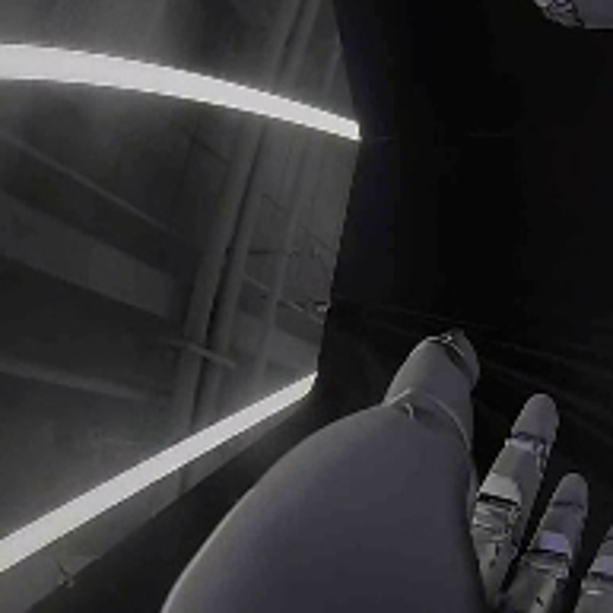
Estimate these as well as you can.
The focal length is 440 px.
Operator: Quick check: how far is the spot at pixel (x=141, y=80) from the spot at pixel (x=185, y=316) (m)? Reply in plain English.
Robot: The segment joining the spot at pixel (x=141, y=80) and the spot at pixel (x=185, y=316) has a length of 1.49 metres.
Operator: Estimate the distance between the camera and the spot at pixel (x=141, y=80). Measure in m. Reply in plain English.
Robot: The spot at pixel (x=141, y=80) sits 1.63 metres from the camera.
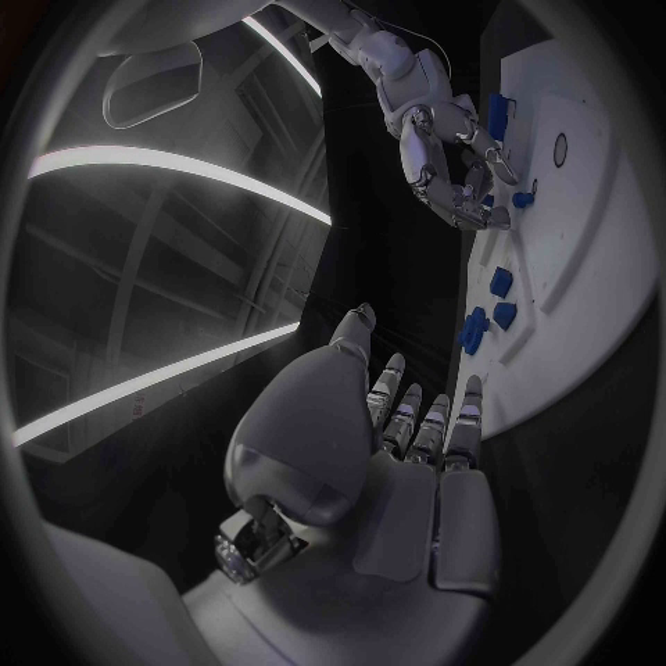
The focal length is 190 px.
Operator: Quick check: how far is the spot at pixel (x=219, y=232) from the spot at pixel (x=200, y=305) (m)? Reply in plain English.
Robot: The segment joining the spot at pixel (x=219, y=232) and the spot at pixel (x=200, y=305) has a length of 0.78 metres.
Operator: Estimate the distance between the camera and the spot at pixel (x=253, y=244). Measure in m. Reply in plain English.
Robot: The spot at pixel (x=253, y=244) sits 2.54 metres from the camera.
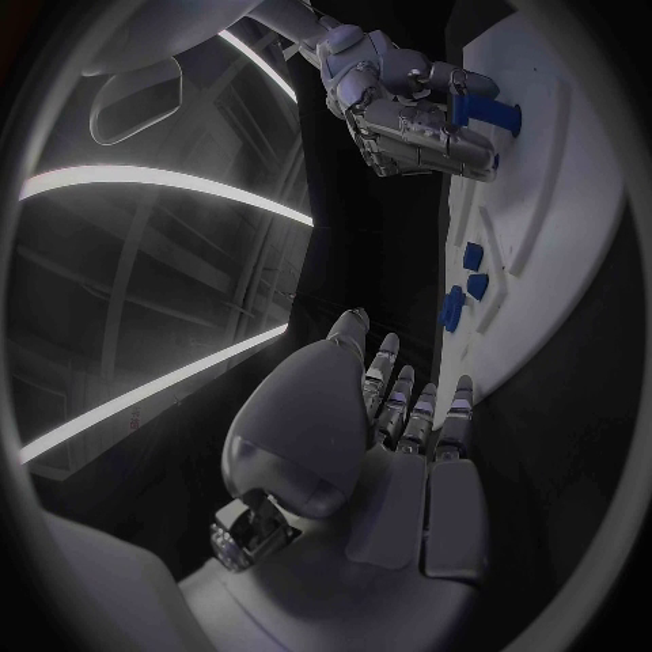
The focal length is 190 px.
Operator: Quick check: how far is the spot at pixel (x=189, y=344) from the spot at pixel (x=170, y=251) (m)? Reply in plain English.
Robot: The segment joining the spot at pixel (x=189, y=344) and the spot at pixel (x=170, y=251) has a length of 0.96 metres.
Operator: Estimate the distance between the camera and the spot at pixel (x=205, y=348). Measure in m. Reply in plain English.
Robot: The spot at pixel (x=205, y=348) sits 2.27 metres from the camera.
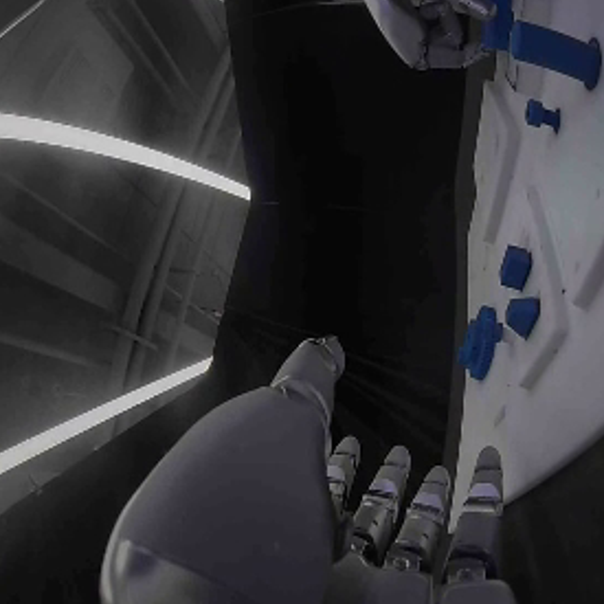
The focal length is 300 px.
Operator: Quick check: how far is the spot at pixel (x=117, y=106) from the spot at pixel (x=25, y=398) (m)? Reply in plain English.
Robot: The segment joining the spot at pixel (x=117, y=106) and the spot at pixel (x=25, y=398) has a length of 2.04 metres.
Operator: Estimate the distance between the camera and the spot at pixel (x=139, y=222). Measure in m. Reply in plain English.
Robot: The spot at pixel (x=139, y=222) sits 2.61 metres from the camera.
